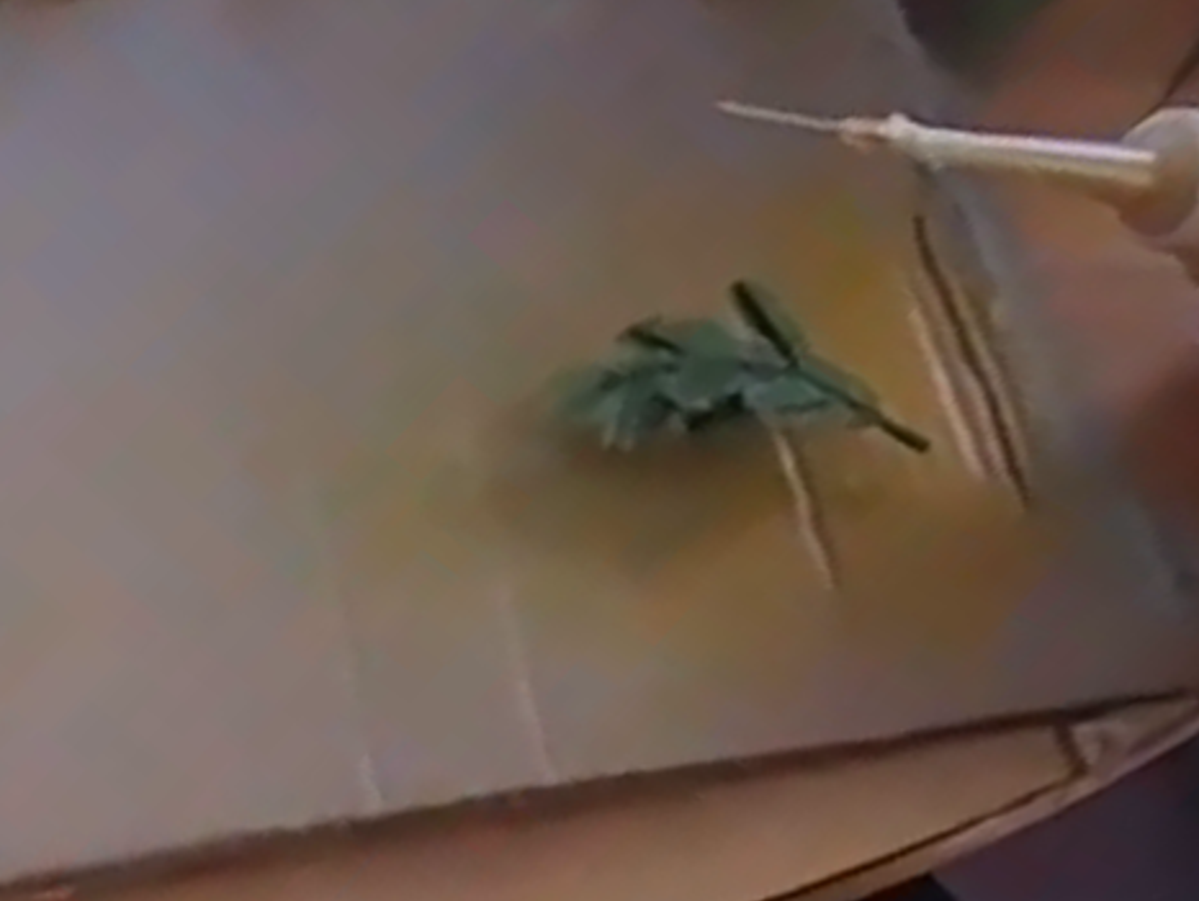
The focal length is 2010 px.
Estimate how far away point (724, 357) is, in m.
0.454
